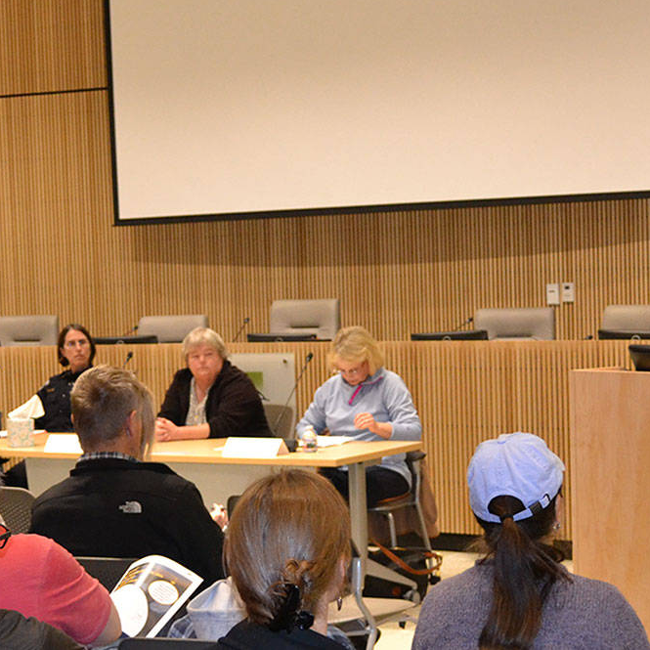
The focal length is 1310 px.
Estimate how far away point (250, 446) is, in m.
5.734
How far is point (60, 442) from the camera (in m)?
6.324
